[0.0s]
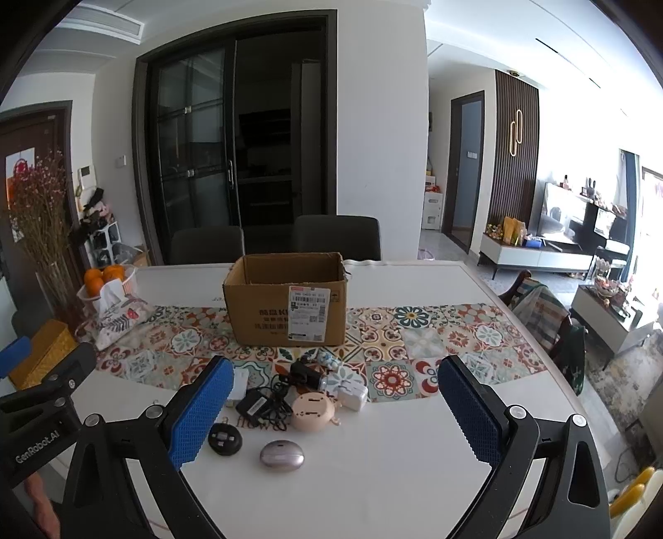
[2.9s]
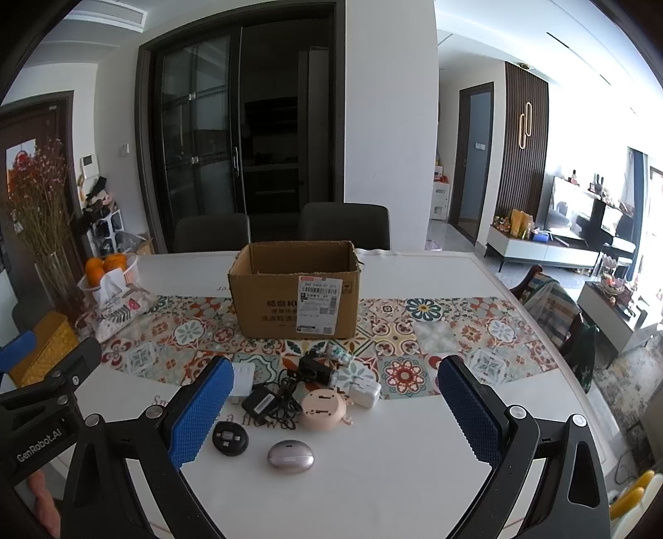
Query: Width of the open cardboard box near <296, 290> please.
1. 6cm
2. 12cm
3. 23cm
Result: 3
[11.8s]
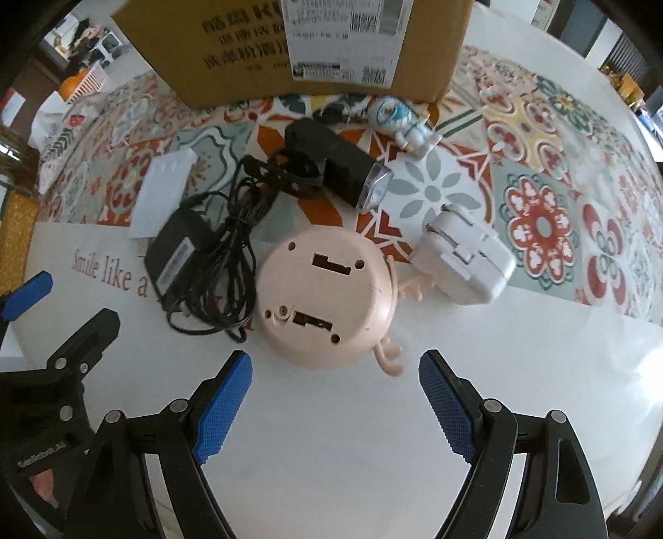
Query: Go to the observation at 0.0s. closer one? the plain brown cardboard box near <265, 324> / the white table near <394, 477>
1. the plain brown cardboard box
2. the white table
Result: 2
